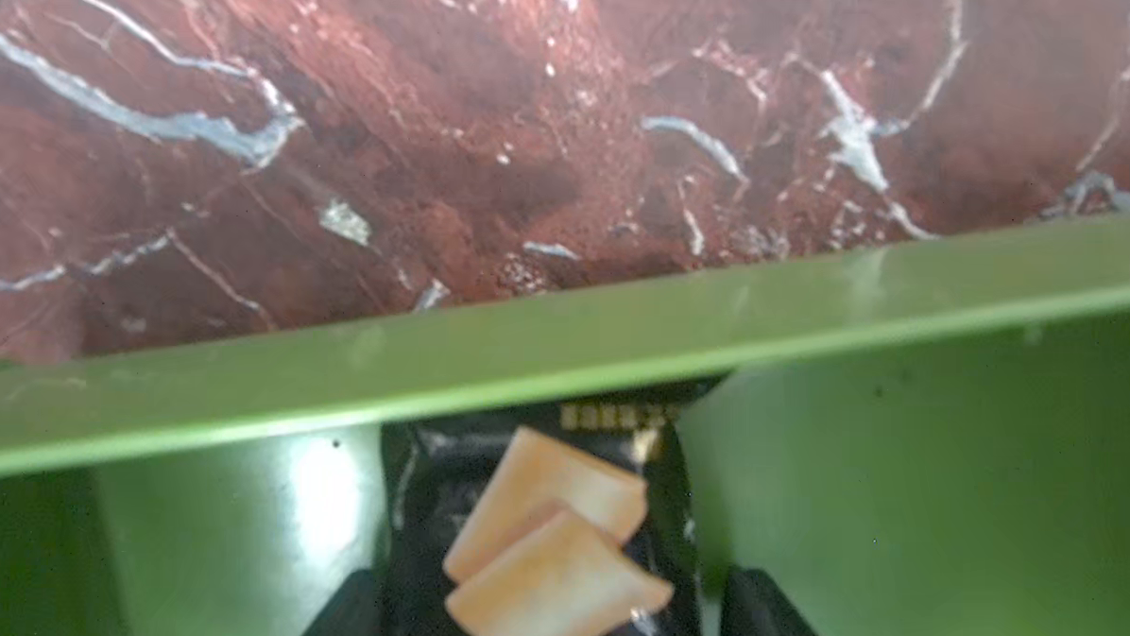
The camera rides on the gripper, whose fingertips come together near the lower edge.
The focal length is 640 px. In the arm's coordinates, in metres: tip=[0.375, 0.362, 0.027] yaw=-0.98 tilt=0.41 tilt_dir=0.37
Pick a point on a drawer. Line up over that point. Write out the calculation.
Drawer: at (1038, 515)
Going straight down, the gripper lands at: (559, 602)
Offset right in the picture ≈ 0.078 m
Offset up in the picture ≈ 0.009 m
Picture right, in the arm's axes = (cos(yaw), sin(yaw)) = (cos(-0.98), sin(-0.98)) = (0.557, -0.830)
Picture up, in the arm's axes = (-sin(yaw), cos(yaw)) = (0.830, 0.557)
Move = offset right × picture right + offset up × picture up = 0.078 × (0.557, -0.830) + 0.009 × (0.830, 0.557) = (0.051, -0.060) m
Goal = tip + move = (0.375, 0.362) + (0.051, -0.060) = (0.426, 0.302) m
Length of the move = √(0.051² + (-0.060)²) = 0.079 m
Already lined up (within 0.02 m)? 0.079 ≥ 0.02, so no
